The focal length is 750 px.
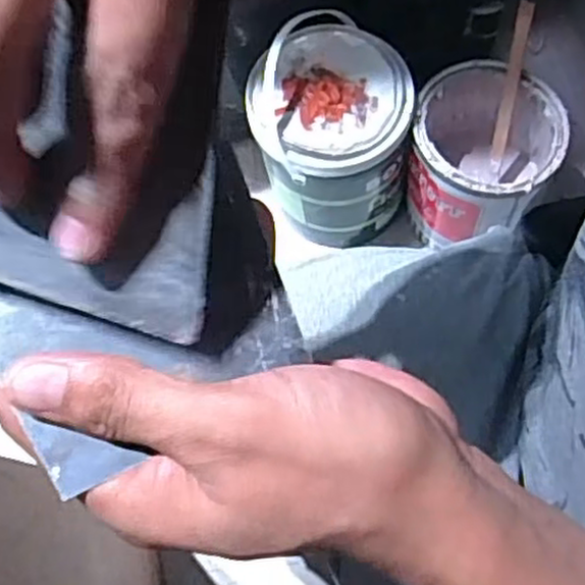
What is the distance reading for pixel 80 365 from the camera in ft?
0.731

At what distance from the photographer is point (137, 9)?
172mm

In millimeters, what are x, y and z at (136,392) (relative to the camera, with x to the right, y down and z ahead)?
(-42, 27, 217)

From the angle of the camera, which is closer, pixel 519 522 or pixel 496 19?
pixel 519 522

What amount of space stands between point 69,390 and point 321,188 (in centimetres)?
58.0

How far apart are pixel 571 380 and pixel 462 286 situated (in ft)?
0.341

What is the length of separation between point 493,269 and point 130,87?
0.350 metres

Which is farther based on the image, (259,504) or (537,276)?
(537,276)

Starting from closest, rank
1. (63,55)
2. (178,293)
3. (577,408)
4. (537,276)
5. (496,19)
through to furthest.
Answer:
(63,55) → (178,293) → (577,408) → (537,276) → (496,19)

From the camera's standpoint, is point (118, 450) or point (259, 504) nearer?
point (259, 504)

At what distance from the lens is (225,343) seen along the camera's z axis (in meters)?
0.241

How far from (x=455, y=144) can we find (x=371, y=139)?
8.65 inches

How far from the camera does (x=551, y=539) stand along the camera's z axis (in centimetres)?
24.2

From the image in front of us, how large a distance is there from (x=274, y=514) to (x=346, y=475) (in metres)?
0.021

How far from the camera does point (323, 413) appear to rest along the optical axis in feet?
0.689

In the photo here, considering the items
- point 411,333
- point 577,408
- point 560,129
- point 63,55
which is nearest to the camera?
point 63,55

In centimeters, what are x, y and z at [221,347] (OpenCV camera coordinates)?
(-2.1, 1.6, 24.1)

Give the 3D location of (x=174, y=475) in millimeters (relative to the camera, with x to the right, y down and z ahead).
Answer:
(-31, 49, 217)

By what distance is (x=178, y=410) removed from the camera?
0.211 meters

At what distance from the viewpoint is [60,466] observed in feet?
0.747

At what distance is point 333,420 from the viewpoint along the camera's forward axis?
0.687ft

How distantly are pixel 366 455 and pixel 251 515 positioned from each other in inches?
1.33

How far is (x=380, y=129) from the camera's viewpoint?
2.408ft
